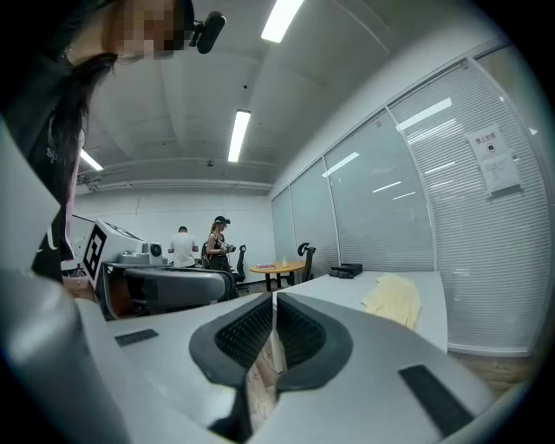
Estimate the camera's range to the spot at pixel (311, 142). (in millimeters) 2014 millimeters
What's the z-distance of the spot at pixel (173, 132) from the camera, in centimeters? 211.2 centimeters
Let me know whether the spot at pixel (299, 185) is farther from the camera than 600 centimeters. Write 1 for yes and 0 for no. 0
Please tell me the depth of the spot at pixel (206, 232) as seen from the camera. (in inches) 118.5 inches
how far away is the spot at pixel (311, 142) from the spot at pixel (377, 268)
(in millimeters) 2121 millimeters
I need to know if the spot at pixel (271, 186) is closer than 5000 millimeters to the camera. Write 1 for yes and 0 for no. 1
